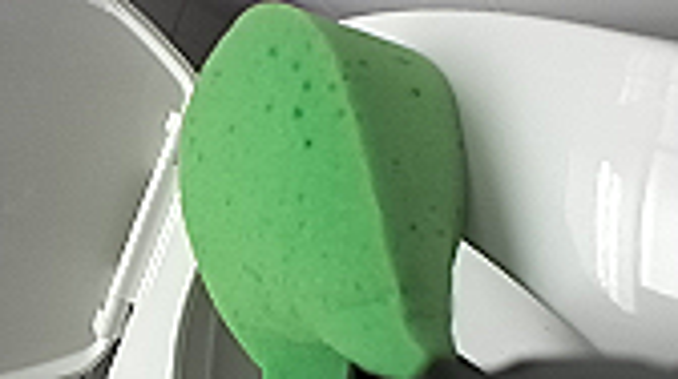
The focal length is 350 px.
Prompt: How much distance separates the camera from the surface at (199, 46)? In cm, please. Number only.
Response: 50.7

